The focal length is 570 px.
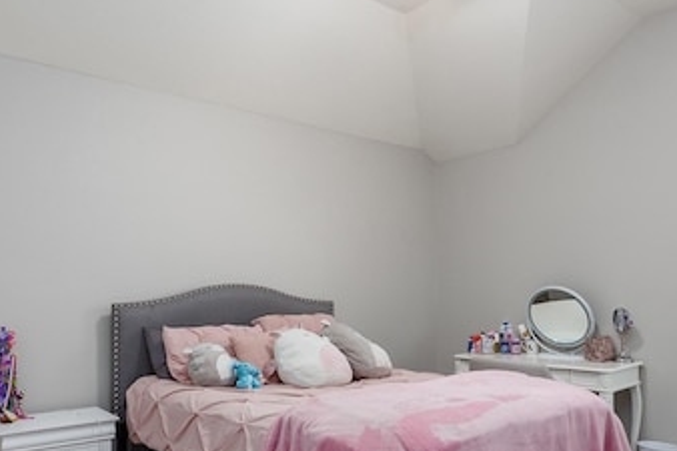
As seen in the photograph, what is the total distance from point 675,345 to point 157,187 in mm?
3505

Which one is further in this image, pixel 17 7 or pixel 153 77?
pixel 153 77

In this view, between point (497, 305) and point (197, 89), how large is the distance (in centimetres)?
285

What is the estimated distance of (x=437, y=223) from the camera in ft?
17.5

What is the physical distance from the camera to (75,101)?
345 cm

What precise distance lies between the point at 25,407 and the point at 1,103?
1.68 meters

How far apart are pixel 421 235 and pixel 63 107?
10.2ft

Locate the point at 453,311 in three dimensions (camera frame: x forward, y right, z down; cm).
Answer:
(506, 103, 79)

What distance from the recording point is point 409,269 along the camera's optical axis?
512 cm

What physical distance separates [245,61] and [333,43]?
24.5 inches

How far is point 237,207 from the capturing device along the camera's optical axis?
13.4 feet

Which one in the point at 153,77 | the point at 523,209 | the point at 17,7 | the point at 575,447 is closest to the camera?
the point at 575,447

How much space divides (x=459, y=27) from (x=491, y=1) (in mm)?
321

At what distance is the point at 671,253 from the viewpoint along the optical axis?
372 centimetres

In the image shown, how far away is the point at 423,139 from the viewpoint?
519 cm

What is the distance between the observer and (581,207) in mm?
4217

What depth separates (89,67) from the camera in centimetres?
349

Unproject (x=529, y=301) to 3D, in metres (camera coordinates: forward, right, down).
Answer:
(4.38, 1.48, 0.61)

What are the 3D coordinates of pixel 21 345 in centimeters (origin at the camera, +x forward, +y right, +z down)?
(306, -175, 67)

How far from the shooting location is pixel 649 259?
3822mm

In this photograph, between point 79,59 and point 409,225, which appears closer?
point 79,59

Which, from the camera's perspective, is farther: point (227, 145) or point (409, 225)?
point (409, 225)

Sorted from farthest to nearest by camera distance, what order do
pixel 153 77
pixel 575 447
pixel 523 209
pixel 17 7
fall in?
pixel 523 209 > pixel 153 77 > pixel 17 7 > pixel 575 447
